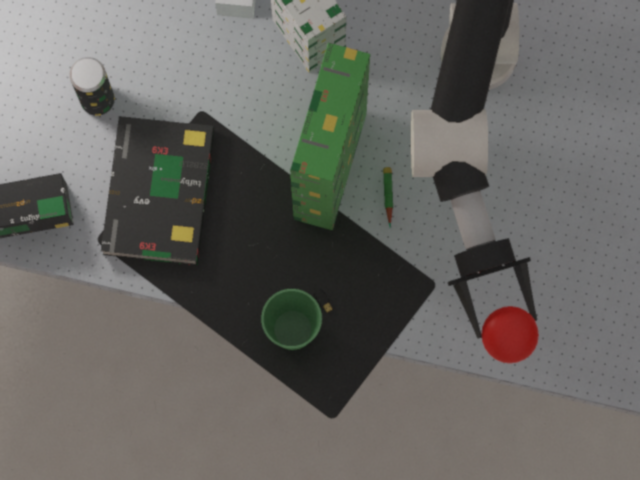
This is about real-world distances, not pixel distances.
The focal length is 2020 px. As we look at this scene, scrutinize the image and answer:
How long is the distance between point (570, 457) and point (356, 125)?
99.3cm

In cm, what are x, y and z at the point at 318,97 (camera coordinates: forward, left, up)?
(274.9, 0.2, 19.4)

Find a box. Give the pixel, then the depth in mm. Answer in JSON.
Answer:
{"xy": [330, 136], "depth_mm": 2737}

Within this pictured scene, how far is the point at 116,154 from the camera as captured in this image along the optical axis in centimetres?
301.3

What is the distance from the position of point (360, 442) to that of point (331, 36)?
93.3 cm

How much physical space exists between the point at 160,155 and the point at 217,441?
784mm

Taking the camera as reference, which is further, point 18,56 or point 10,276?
point 10,276

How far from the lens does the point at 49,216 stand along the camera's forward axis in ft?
9.682

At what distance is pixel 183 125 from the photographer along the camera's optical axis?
3.022 metres

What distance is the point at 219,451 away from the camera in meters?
3.621

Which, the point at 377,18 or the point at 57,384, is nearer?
the point at 377,18

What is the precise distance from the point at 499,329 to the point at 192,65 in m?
0.741

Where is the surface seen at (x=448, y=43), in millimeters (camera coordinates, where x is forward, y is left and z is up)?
(2633, -167, 256)

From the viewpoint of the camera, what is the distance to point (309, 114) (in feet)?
9.002

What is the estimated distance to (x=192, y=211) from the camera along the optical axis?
9.822 ft

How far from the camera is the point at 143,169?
3008 millimetres

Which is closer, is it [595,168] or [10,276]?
[595,168]

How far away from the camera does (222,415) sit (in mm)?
3635

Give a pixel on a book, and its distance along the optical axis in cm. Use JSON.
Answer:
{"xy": [157, 190], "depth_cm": 300.1}
